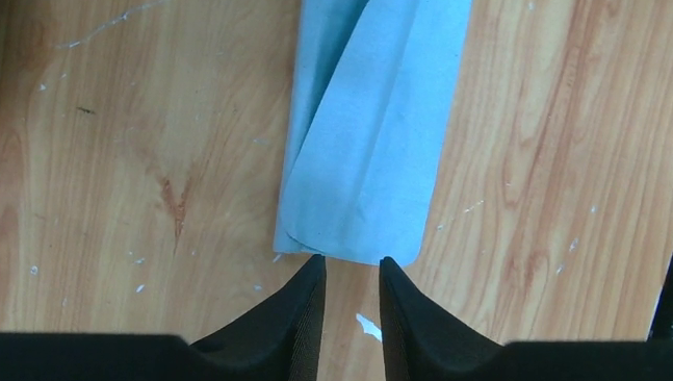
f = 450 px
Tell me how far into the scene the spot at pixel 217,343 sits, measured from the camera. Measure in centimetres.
7.3

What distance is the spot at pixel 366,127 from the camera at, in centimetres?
16.1

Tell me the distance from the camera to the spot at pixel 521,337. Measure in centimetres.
18.3

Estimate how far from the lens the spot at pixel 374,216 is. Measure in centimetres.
17.3

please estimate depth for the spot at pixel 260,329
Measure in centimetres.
8.1

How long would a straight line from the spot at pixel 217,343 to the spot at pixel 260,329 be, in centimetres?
1.0

